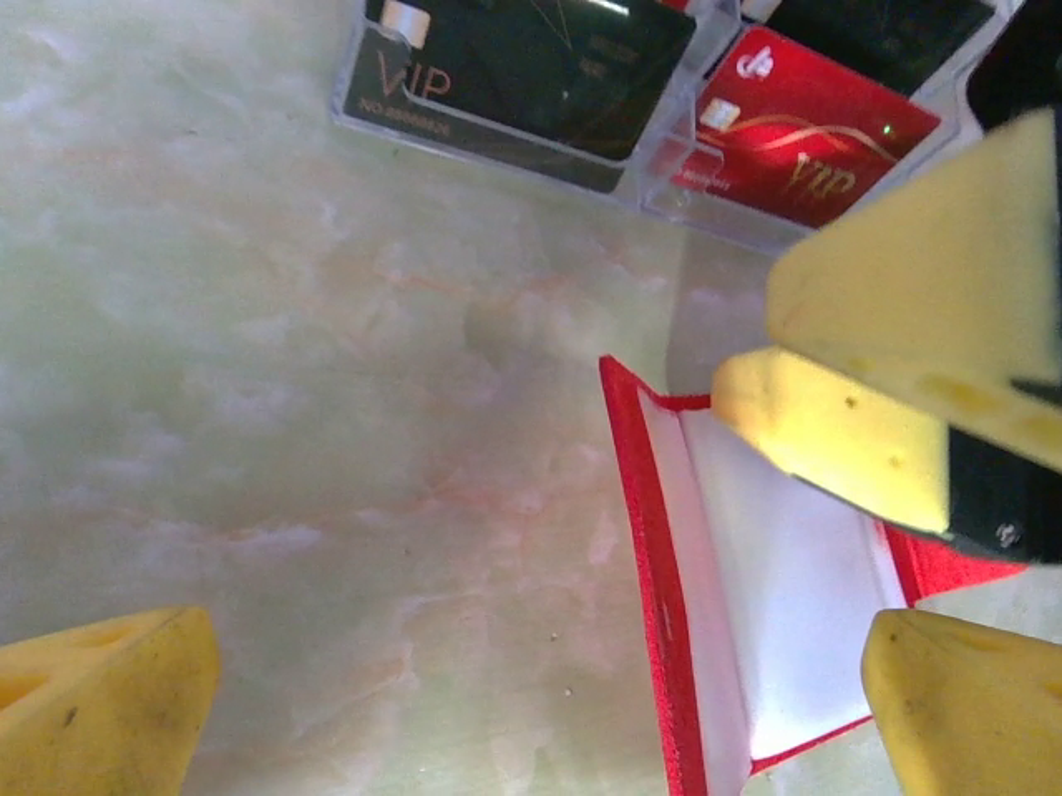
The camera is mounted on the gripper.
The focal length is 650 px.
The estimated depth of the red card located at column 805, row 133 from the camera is 21.2 cm.
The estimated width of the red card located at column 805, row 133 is 5.5 cm.
